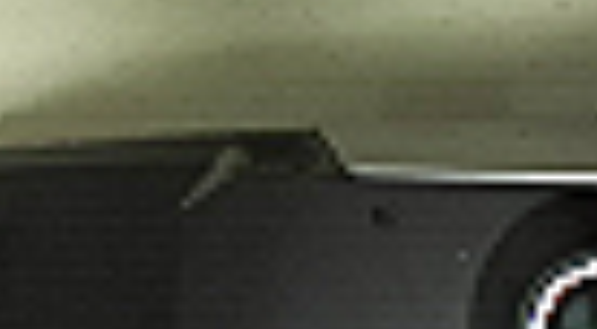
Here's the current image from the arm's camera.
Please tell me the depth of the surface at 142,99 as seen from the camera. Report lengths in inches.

26.8

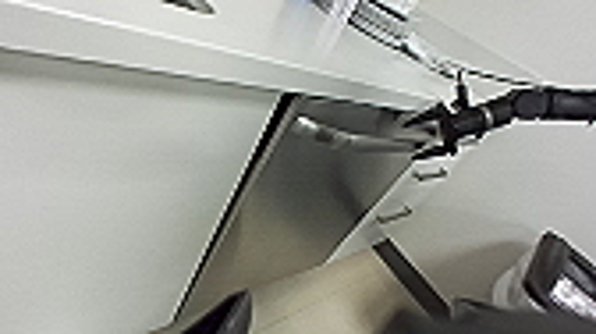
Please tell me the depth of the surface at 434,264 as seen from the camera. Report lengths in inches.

58.6

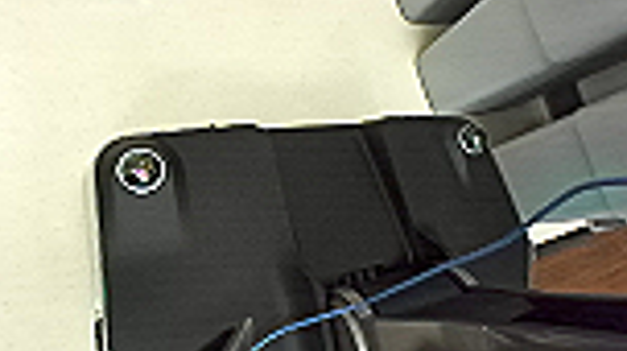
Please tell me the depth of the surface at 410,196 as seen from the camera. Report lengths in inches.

22.8

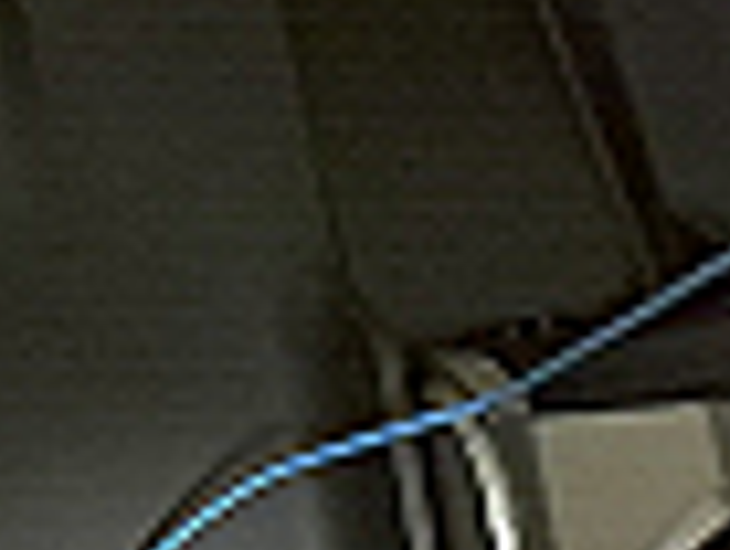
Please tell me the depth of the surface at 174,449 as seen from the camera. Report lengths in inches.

16.0

